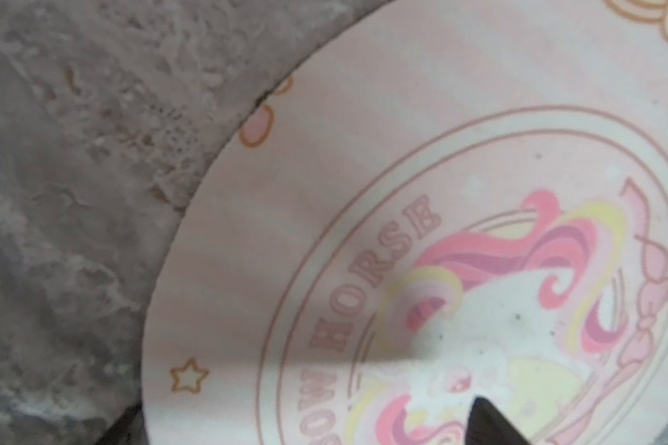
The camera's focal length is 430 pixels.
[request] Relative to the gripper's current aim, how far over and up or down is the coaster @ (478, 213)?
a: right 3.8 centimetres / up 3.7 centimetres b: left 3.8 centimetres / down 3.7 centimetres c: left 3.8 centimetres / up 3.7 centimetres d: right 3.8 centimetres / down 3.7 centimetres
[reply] a
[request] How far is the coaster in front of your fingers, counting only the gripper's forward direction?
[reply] 2.1 centimetres
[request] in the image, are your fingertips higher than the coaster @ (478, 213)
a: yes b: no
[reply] b
